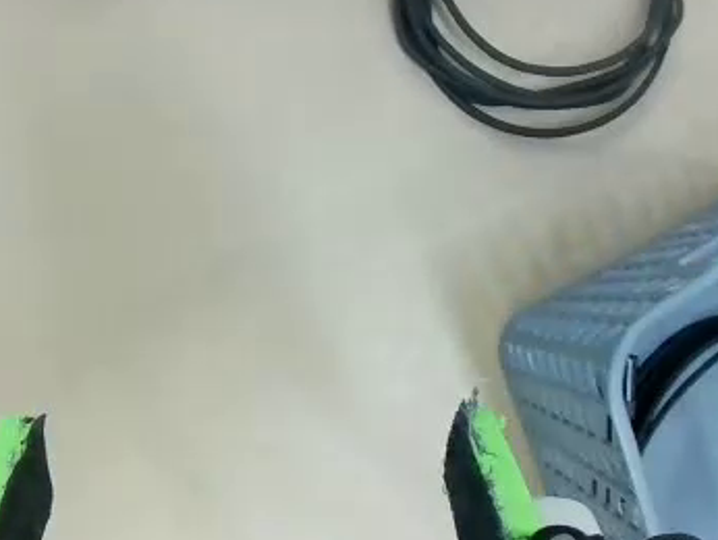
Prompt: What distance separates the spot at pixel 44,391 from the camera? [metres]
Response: about 0.312 m

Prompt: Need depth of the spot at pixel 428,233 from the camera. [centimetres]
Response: about 34.3 cm

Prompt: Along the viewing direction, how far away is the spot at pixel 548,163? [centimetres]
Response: about 35.3 cm

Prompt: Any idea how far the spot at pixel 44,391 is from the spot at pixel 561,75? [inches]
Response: about 11.0 in

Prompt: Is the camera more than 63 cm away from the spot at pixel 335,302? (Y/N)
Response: N

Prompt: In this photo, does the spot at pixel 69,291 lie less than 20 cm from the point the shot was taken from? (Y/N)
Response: N

